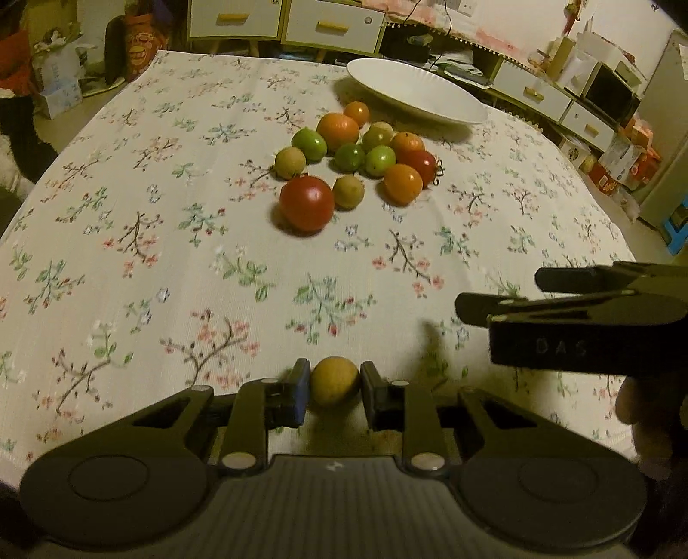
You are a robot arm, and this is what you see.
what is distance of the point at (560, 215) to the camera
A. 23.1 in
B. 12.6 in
B
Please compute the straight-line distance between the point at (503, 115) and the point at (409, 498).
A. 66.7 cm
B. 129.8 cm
A
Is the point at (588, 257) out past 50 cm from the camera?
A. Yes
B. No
B
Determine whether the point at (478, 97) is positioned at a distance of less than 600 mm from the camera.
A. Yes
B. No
B
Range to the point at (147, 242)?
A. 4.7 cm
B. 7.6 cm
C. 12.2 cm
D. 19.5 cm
D
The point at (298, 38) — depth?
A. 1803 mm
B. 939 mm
B
